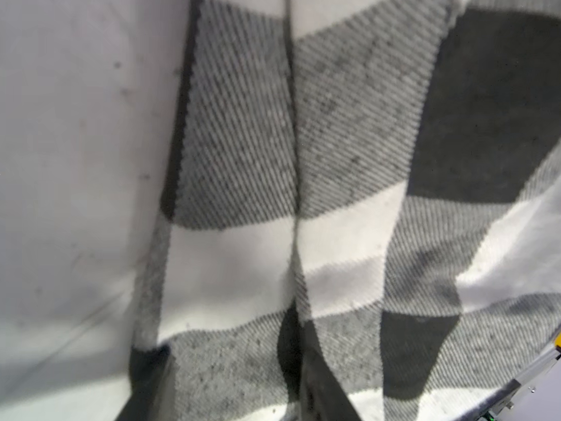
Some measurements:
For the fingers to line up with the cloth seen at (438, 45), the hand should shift 34 millimetres to the right.
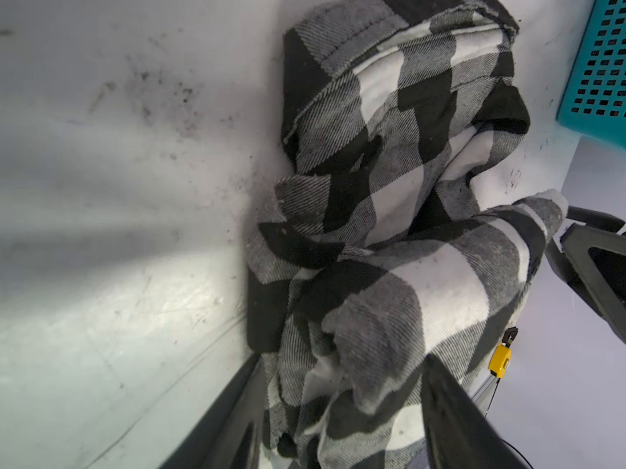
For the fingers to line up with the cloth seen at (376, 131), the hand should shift 13 millimetres to the right.
